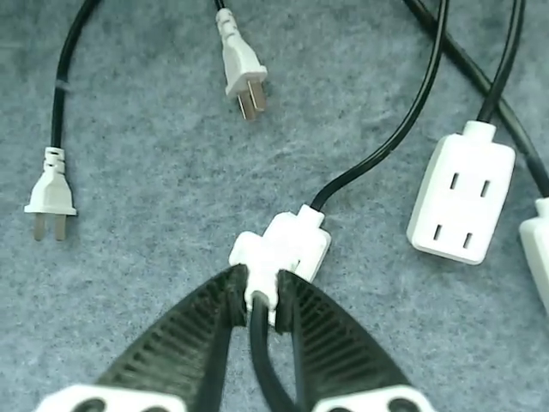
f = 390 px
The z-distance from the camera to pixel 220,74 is 19.9 cm.
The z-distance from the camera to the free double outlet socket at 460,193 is 15.5 cm.
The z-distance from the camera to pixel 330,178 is 18.8 cm.
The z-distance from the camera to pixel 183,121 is 20.6 cm.
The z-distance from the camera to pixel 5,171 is 24.1 cm.
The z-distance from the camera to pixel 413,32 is 17.4 cm.
